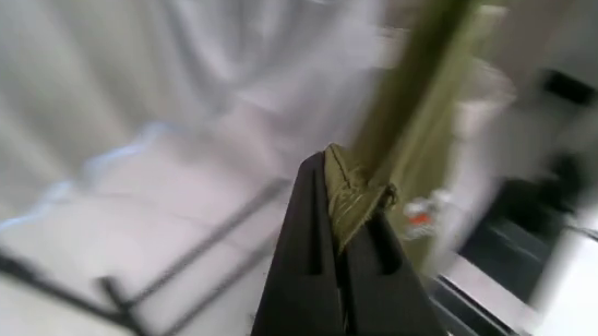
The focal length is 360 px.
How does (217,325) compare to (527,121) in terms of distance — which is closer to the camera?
(217,325)

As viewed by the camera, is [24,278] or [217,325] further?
[217,325]

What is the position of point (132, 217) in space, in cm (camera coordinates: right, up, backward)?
(-56.0, -16.8, -117.8)

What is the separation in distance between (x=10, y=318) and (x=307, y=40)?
113.4 centimetres

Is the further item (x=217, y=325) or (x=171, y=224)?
(x=171, y=224)

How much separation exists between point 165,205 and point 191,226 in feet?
0.426

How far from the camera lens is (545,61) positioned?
1.385 m

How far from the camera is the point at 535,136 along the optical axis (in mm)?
1411

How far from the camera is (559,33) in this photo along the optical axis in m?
1.299

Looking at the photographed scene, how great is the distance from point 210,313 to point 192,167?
527 mm

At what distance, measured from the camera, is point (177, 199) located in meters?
1.218

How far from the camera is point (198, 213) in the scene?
118.5 centimetres

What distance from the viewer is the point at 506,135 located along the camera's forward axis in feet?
4.601

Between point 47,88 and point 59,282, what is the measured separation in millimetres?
577

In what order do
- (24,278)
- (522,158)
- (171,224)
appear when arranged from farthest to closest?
(522,158)
(171,224)
(24,278)

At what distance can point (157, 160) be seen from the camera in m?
1.305

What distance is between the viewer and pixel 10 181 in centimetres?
106.5

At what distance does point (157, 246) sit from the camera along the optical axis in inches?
44.07

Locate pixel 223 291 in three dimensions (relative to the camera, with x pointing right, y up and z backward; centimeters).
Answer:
(-22.5, -36.8, -103.6)

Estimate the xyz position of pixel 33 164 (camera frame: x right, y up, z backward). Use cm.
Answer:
(-83.2, 1.2, -108.8)

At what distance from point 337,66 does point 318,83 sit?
0.054 m

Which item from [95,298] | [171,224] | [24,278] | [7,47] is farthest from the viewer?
[171,224]

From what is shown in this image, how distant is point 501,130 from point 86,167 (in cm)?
157.5
